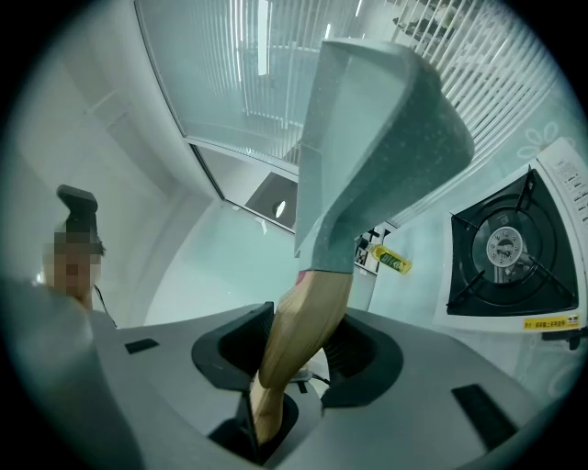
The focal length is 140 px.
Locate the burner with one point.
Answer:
(506, 242)

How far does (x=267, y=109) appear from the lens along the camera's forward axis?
0.458 metres

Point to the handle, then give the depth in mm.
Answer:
(303, 335), 72 mm

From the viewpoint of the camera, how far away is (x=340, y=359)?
0.072m

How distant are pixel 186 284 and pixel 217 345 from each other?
194.8 centimetres

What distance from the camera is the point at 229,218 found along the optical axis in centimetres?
163.4

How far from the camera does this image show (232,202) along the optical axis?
168.8 centimetres

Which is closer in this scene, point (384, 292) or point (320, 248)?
point (320, 248)

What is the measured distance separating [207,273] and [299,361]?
5.806ft

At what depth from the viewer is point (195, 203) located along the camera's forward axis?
1798 mm

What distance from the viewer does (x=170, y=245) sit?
5.325 ft

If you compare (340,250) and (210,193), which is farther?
(210,193)

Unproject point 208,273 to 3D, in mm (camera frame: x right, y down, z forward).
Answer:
(-1023, 435, 1461)

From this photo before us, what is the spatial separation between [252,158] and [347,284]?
0.887 metres

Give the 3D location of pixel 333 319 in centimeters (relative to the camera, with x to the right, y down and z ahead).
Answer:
(2.4, 5.0, 7.4)

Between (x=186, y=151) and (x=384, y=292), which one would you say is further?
(x=186, y=151)

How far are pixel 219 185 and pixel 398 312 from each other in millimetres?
1852

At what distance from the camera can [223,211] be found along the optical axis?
164.9 centimetres

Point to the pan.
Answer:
[376,138]

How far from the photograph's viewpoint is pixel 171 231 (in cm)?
167.1
